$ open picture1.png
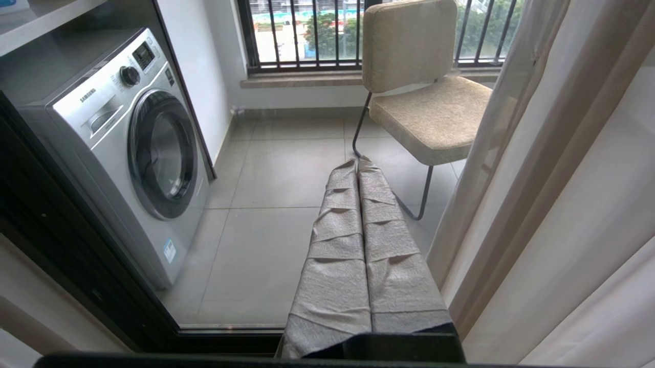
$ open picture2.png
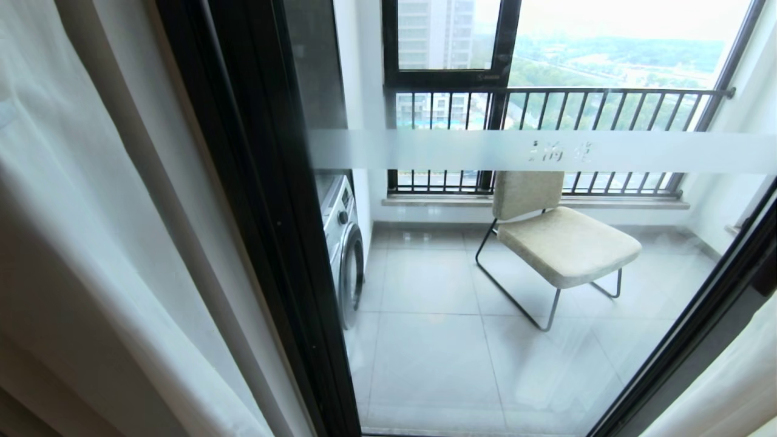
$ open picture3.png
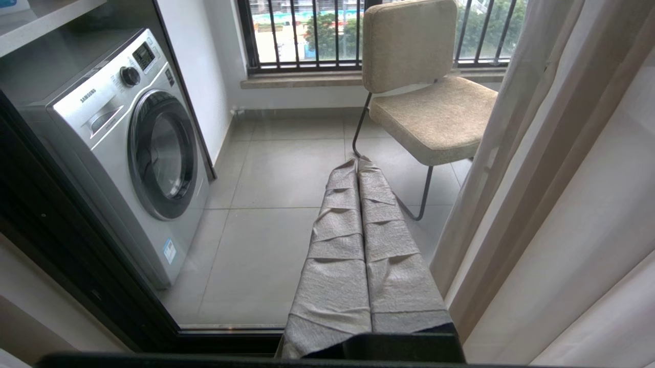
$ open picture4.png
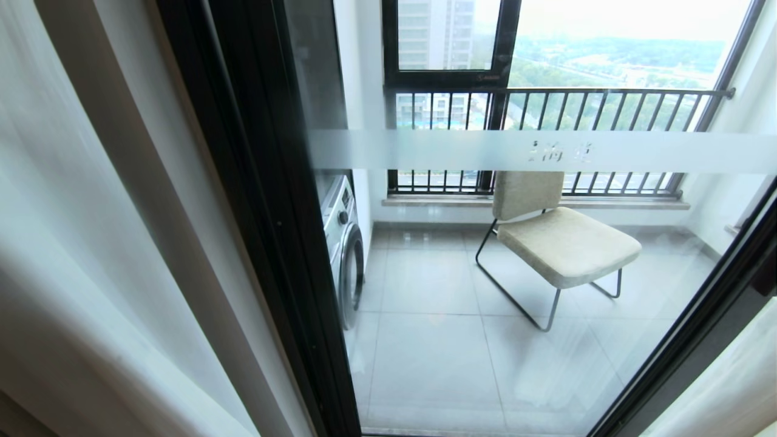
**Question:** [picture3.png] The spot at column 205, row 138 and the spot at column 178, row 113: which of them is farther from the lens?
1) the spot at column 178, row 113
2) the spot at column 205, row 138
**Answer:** 2

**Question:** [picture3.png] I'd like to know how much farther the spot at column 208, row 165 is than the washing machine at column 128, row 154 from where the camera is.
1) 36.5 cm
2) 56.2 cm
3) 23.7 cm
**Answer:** 2

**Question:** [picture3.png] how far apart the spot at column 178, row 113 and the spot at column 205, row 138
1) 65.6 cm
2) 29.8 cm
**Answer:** 2

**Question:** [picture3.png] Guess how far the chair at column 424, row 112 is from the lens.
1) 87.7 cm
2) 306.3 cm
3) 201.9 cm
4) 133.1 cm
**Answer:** 4

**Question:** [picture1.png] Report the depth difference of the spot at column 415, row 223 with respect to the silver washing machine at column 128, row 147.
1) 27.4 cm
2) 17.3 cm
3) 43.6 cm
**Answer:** 3

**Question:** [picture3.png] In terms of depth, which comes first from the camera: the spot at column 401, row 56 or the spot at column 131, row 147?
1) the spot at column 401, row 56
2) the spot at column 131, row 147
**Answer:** 2

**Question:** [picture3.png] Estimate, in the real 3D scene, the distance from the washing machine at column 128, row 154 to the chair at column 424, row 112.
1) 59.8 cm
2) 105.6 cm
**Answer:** 2

